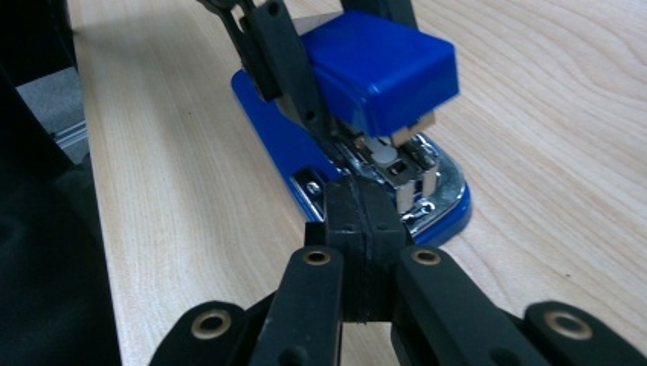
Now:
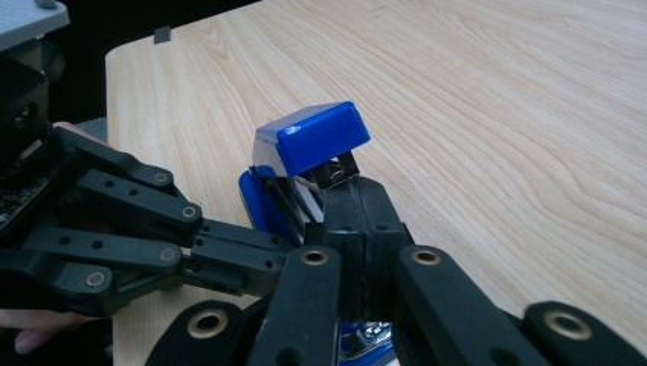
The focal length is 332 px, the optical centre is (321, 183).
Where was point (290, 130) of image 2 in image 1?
moved
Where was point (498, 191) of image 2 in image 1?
[536, 70]
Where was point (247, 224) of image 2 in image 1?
[245, 129]
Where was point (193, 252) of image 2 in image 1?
moved
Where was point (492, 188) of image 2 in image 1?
[528, 68]
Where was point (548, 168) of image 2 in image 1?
[596, 40]
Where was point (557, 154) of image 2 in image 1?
[607, 24]
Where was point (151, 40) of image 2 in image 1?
out of view
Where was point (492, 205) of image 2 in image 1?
[529, 85]
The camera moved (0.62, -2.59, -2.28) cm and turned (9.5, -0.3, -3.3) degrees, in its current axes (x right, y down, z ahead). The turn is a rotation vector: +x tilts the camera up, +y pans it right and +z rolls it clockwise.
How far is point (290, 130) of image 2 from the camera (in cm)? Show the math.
Match in image 1: it moved, so can't triangulate
Depth ≈ 9.6 cm
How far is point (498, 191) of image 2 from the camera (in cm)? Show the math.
Match in image 1: (536, 70)
Lens distortion: small
Without the rotation = (536, 70) rotated by (-9.5, 0.3, 3.3) degrees = (535, 140)
Parallax in y = 140 - 191 = -51 px
Pixels from centre = 140 - 183 = -43 px
Depth = (focal length · move down - pixels from centre · move ahead) / parallax = (332 · (-2.59) - (-43) · (-2.28)) / (-51) = (-859.88 - 98.04) / (-51) = -957.92 / (-51) = 18.8 cm
